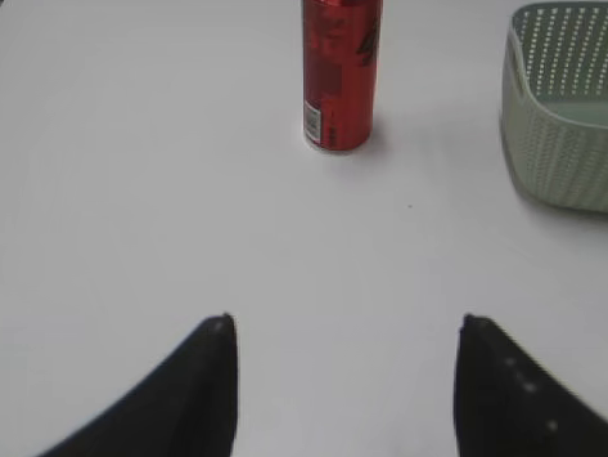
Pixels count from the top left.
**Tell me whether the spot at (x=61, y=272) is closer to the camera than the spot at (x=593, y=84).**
Yes

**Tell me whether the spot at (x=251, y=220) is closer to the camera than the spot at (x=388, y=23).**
Yes

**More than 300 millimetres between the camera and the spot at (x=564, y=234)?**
Yes

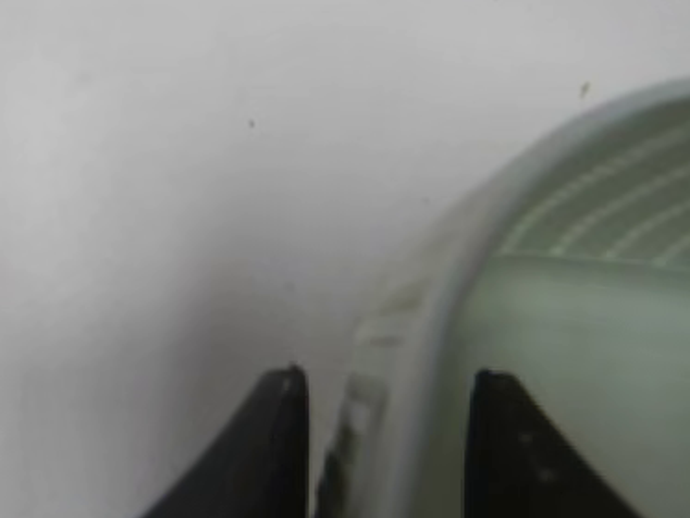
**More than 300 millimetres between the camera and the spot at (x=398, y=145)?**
No

